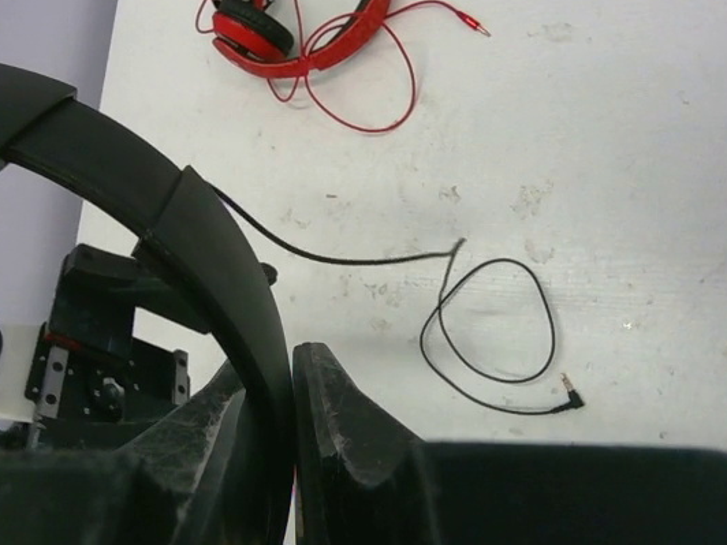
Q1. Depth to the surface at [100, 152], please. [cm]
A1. 8.1 cm

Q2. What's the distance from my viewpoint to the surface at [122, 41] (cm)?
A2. 78.6 cm

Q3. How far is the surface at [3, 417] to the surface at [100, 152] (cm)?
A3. 26.9 cm

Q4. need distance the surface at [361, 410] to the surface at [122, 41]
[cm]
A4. 84.0 cm

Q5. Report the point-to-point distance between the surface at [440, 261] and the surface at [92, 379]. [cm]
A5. 32.1 cm

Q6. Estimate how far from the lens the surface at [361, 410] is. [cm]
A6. 9.4 cm

